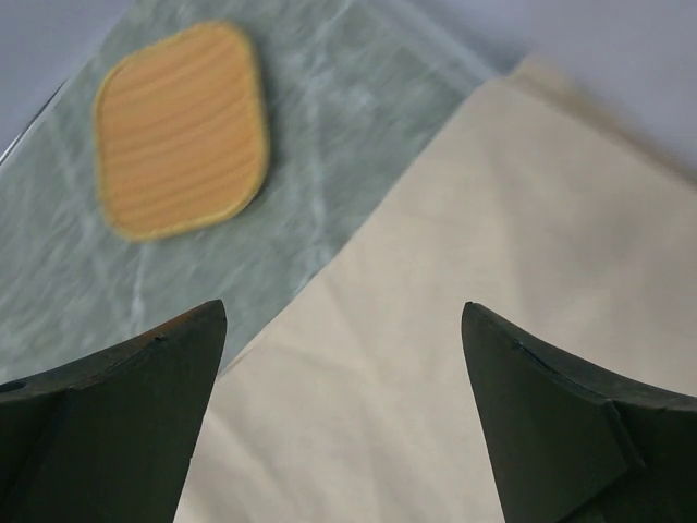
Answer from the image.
Q1. How far away does the spot at x=504, y=299 sit from the point where this was shot? Use a full sentence.
A1. The image puts the spot at x=504, y=299 at a depth of 12.7 inches.

Q2. What's the length of the vector from the spot at x=440, y=113 to the spot at x=445, y=305? Reply in plain English.
A2. Straight-line distance, the spot at x=440, y=113 to the spot at x=445, y=305: 6.1 inches.

Q3. Is the spot at x=445, y=305 further back in the scene than the spot at x=58, y=216?
A3. No

Q4. Out of the spot at x=481, y=319 and the spot at x=211, y=208, which is closer in? Use a full sentence.
A4. Between the spot at x=211, y=208 and the spot at x=481, y=319, the nearer to the camera turns out to be the spot at x=481, y=319.

Q5. How far does the spot at x=440, y=113 lie from the point of view of this shot? Use a full sentence.
A5. The distance between the lens and the spot at x=440, y=113 is 13.7 inches.

Q6. Depth reading at the spot at x=647, y=400? Use a full sentence.
A6. In camera coordinates, the spot at x=647, y=400 has a depth of 2.6 inches.

